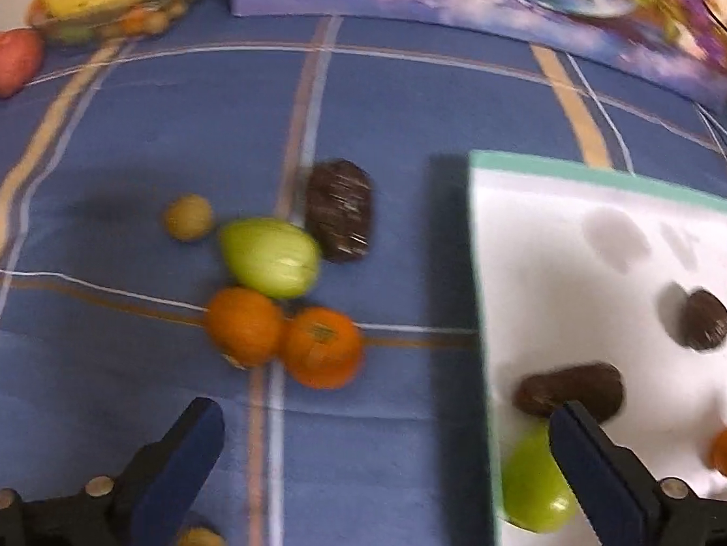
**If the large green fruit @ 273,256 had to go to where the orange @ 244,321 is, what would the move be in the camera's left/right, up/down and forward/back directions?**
1.0 centimeters to the left, 2.8 centimeters down and 1.1 centimeters back.

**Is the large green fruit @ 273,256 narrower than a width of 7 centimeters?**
Yes.

